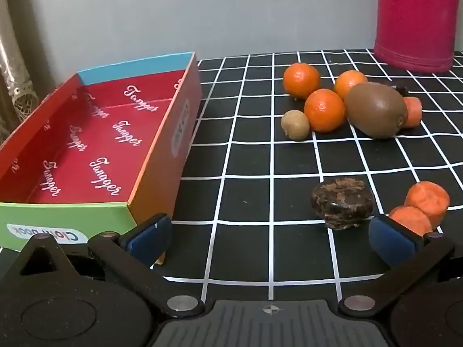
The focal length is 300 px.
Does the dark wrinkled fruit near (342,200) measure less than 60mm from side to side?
yes

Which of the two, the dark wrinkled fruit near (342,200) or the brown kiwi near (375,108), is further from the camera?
That's the brown kiwi.

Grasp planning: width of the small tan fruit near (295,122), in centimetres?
2.4cm or so.

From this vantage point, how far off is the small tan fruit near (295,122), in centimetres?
The small tan fruit near (295,122) sits about 26.8cm away.

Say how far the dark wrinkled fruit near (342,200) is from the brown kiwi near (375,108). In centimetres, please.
approx 11.1cm

